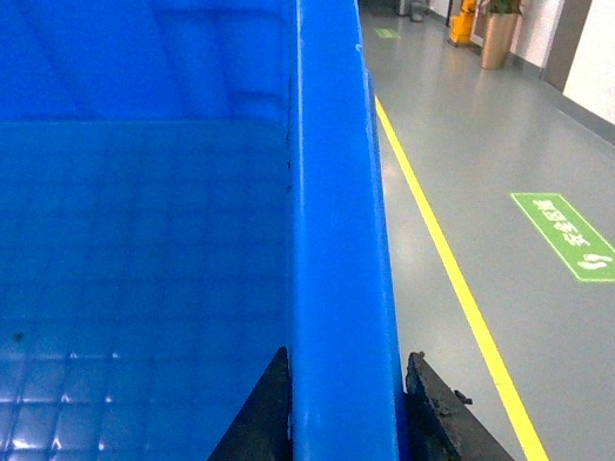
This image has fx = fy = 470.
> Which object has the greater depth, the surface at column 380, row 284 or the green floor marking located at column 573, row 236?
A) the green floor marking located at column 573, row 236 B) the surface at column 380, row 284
A
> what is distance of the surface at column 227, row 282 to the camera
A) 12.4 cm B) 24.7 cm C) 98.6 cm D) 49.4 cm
B
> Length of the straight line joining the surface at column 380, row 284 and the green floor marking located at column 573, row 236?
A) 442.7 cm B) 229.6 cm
B
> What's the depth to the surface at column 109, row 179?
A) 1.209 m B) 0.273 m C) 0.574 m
B
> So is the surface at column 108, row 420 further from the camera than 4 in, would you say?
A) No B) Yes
B
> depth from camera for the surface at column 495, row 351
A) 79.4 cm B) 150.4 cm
B
